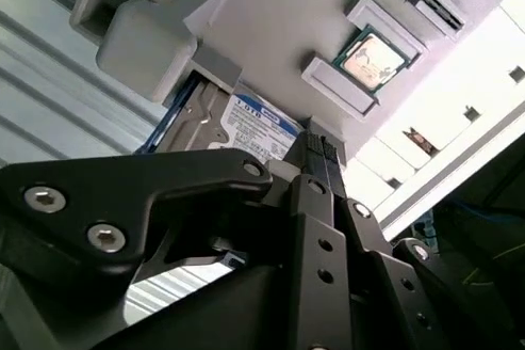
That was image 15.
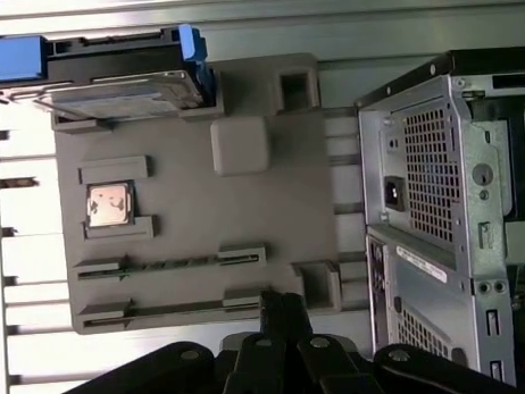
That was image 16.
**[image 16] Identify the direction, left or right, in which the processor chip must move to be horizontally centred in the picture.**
Right

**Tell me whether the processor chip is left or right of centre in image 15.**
Right

